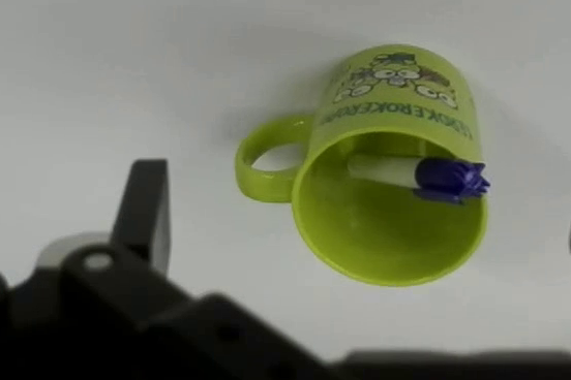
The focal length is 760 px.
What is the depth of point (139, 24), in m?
0.435
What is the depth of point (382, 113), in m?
0.335
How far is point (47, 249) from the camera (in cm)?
52.3
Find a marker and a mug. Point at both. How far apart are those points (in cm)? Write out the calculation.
Marker: pixel (448, 180), depth: about 31.3 cm
Mug: pixel (397, 114), depth: about 33.3 cm
Difference across the image: about 3.2 cm
Depth difference = 33.3 - 31.3 = 2.0 cm
Straight-line distance = sqrt(difference across the image^2 + depth difference^2) = sqrt(3.2^2 + 2.0^2) = 3.8 cm
